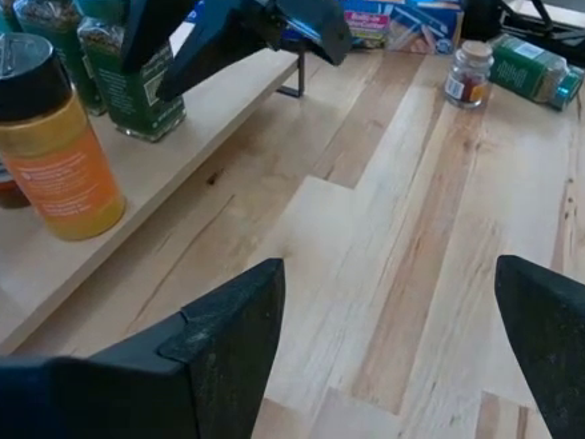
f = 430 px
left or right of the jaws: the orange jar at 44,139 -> Left.
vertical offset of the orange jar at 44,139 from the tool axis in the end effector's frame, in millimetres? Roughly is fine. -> Up: 13 millimetres.
